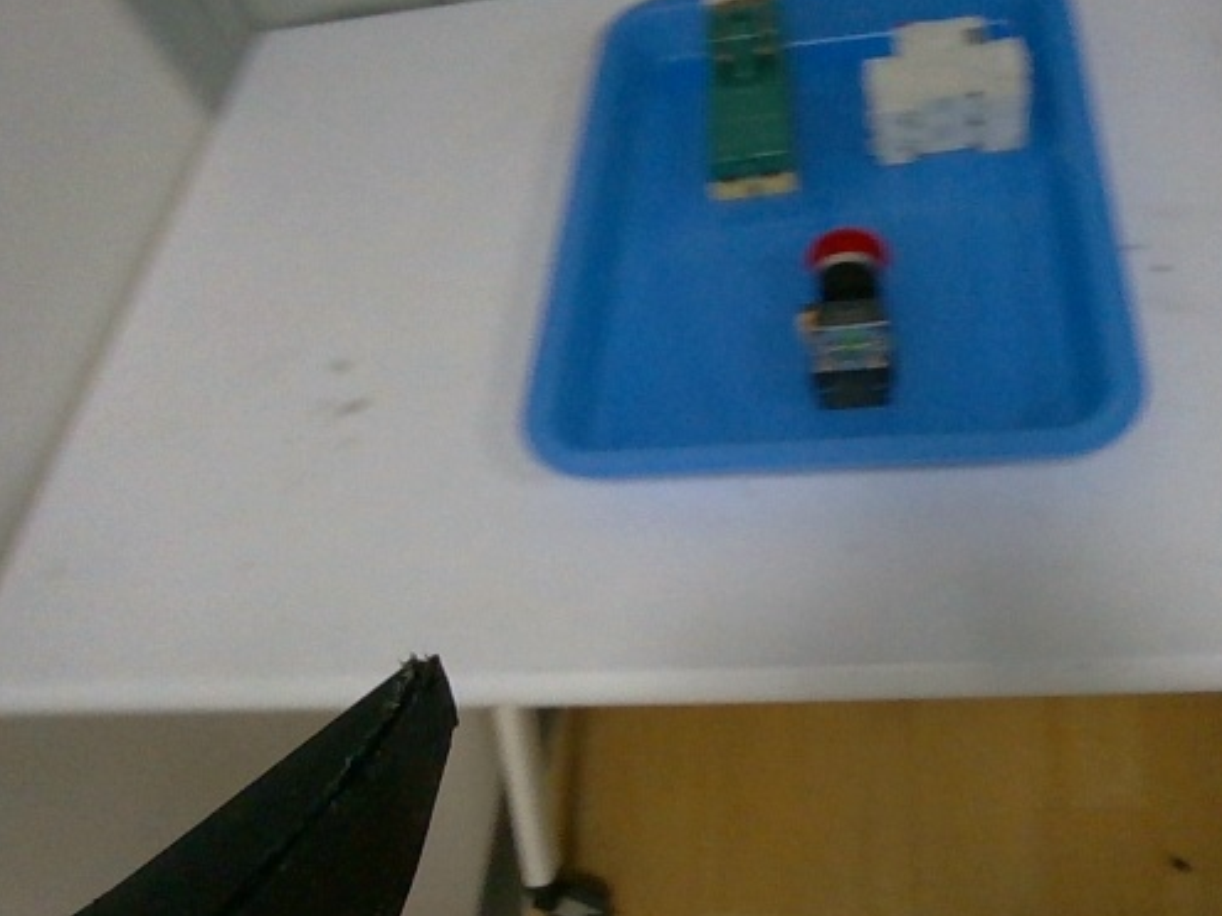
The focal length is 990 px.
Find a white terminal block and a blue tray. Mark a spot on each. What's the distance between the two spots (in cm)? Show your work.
White terminal block: at (951, 90), depth ≈ 47.7 cm
Blue tray: at (672, 356), depth ≈ 47.1 cm
Gap across the image ≈ 18.8 cm
Depth gap = 47.7 − 47.1 = 0.6 cm
Straight-line distance = √(gap across the image² + depth gap²) = √(18.8² + 0.6²) = 18.8 cm
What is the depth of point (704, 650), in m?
0.39
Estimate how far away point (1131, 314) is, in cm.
39.9
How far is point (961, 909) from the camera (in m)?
1.02
